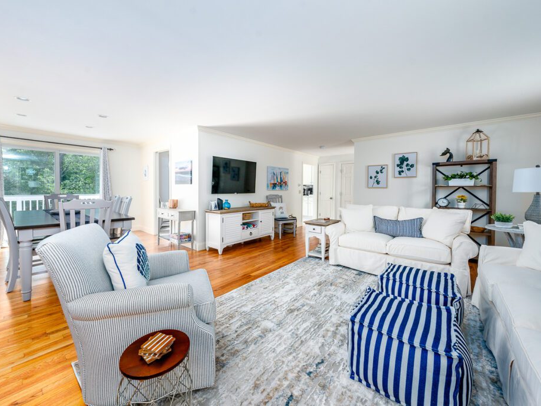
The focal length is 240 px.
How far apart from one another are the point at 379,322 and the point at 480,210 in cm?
390

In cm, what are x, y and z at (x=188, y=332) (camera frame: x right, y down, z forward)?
(-44, 69, 127)

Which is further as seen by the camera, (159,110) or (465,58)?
(159,110)

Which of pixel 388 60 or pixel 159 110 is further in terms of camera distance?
pixel 159 110

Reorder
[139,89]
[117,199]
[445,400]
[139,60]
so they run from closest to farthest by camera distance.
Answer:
[445,400] → [139,60] → [139,89] → [117,199]

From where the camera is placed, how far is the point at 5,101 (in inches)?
120

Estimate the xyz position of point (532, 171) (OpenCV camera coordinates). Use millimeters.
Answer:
(2776, -329, 2628)

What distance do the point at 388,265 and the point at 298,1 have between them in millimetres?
2328

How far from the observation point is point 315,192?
7.91 meters

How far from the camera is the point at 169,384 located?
1.30 m

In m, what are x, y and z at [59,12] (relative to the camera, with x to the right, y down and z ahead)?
(-1.36, -1.22, 1.50)

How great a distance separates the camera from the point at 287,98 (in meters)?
3.03

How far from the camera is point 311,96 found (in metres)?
2.96

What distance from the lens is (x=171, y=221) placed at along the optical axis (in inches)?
191

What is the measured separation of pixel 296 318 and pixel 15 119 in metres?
5.35

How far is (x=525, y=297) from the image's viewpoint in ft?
4.89

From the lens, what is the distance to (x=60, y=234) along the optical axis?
1.29 metres

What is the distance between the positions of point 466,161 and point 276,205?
3686mm

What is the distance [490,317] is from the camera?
1801 millimetres

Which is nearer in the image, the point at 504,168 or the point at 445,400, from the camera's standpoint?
the point at 445,400

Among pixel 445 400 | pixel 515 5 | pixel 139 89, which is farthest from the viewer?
pixel 139 89

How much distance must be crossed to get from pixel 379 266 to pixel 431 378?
6.73ft

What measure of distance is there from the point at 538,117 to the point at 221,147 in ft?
16.7
